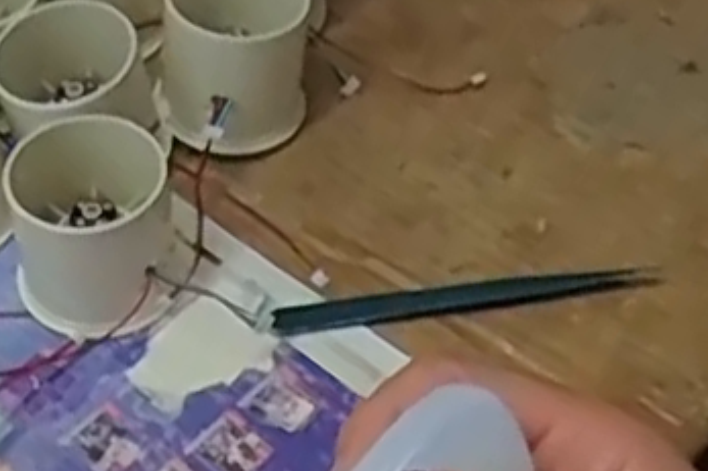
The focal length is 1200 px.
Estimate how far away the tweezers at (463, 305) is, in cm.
39.4
